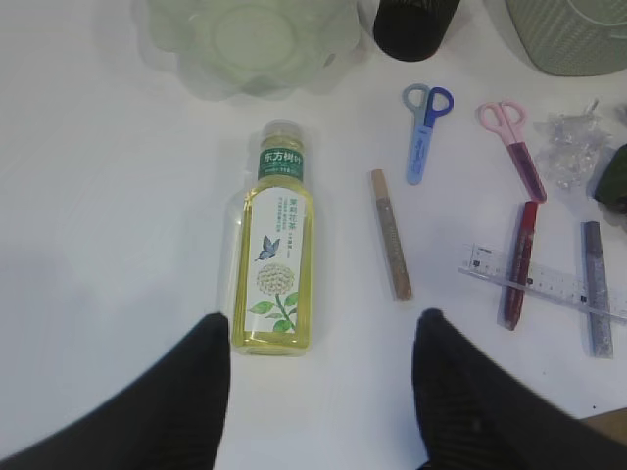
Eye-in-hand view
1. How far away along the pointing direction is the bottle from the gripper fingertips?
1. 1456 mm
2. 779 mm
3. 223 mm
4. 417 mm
3. 223 mm
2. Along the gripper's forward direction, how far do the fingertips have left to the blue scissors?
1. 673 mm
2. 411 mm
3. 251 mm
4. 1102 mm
2. 411 mm
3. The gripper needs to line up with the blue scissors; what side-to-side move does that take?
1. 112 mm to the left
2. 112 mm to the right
2. 112 mm to the right
